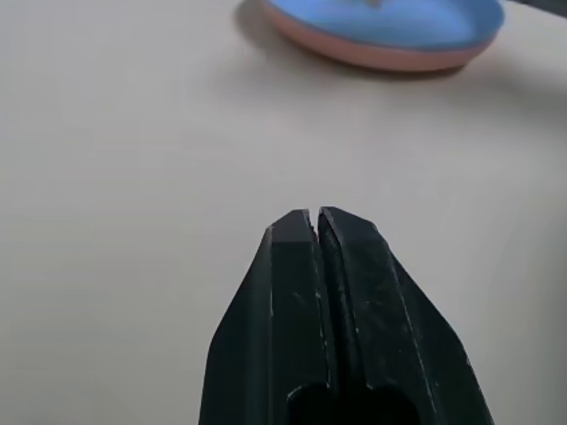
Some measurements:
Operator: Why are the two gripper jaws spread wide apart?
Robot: They aren't spread wide apart; the two jaws are closed together.
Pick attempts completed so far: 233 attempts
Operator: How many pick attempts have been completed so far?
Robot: So far, 233 attempts have been completed.
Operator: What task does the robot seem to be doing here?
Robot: Moving something to or from a dish
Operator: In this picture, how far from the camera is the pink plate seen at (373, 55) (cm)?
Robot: 34.9 centimetres
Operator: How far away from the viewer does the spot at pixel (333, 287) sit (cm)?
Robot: 7.2 centimetres
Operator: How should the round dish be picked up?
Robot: Gently, by its rim, keeping it level
